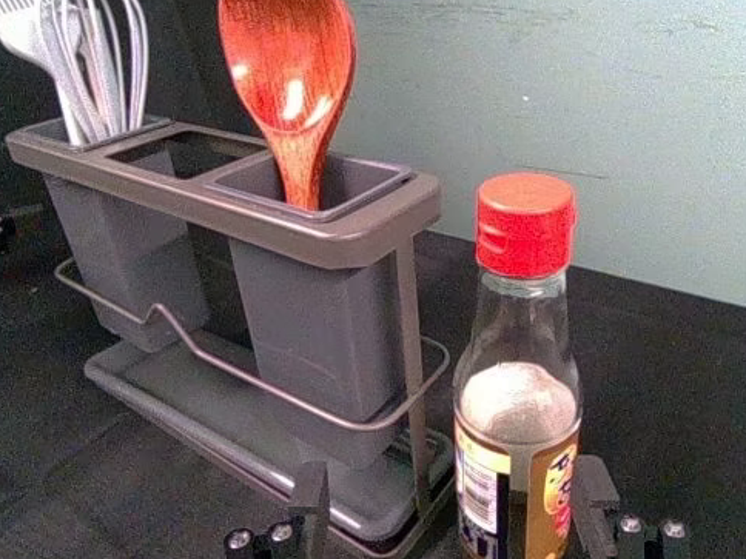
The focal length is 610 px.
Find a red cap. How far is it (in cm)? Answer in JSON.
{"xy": [524, 237], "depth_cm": 17.4}
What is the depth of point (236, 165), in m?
0.240
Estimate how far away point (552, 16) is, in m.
0.678
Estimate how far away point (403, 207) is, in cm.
20.3
